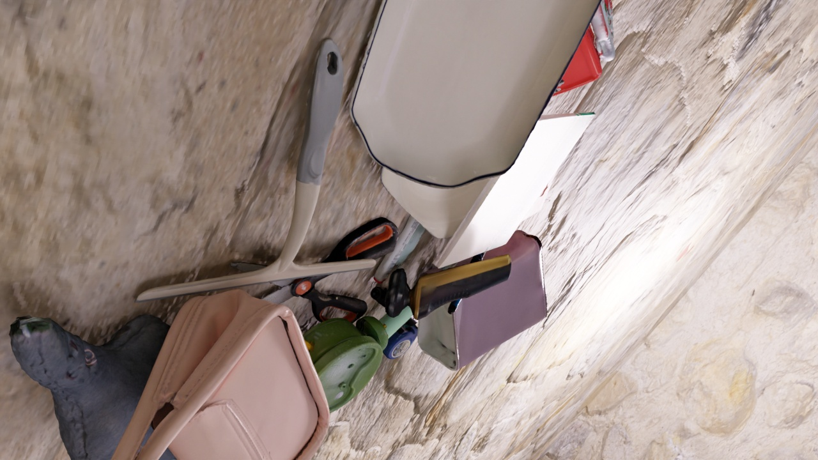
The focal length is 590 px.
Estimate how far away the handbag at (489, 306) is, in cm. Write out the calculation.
Edges: (418, 344), (541, 259)
Actual size across the view ≈ 21.8 cm
Apparent size = √((541 - 418)² + (344 - 259)²) = 150 px
Distance = focal length · actual size / apparent size = 590 · 21.8 / 150 = 85.7 cm
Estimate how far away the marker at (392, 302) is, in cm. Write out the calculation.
Edges: (371, 297), (410, 297)
Actual size across the view ≈ 5.3 cm
Apparent size = 410 - 371 = 39 px
Distance = focal length · actual size / apparent size = 590 · 5.3 / 39 = 80.2 cm
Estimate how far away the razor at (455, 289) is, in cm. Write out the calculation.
Edges: (386, 309), (511, 266)
Actual size across the view ≈ 16.1 cm
Apparent size = √((511 - 386)² + (309 - 266)²) = 132 px
Distance = focal length · actual size / apparent size = 590 · 16.1 / 132 = 72.0 cm
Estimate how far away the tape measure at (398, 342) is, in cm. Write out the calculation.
Edges: (385, 356), (417, 327)
Actual size across the view ≈ 6.3 cm
Apparent size = √((417 - 385)² + (356 - 327)²) = 43 px
Distance = focal length · actual size / apparent size = 590 · 6.3 / 43 = 86.4 cm
